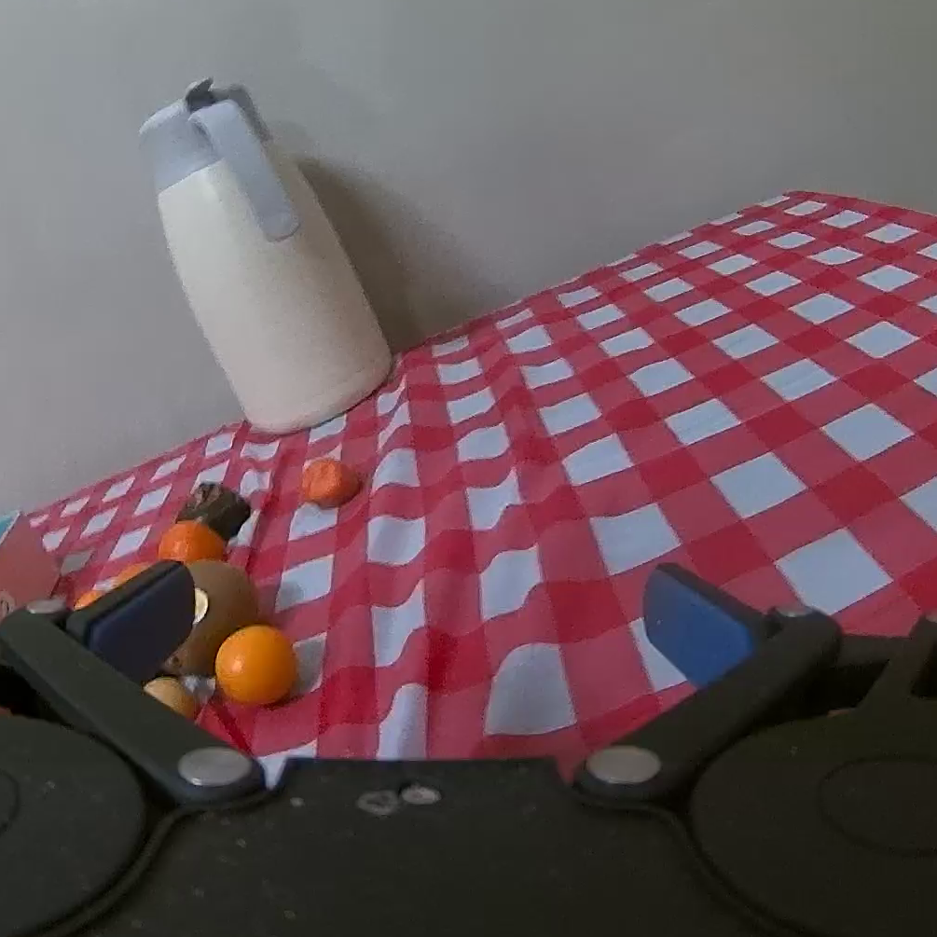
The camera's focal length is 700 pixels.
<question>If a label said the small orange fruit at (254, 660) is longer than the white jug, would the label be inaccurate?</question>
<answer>yes</answer>
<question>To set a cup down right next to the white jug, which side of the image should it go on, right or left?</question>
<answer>left</answer>
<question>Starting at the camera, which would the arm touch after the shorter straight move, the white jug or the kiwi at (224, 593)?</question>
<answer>the kiwi</answer>
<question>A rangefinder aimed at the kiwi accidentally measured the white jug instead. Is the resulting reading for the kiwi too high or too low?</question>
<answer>too high</answer>
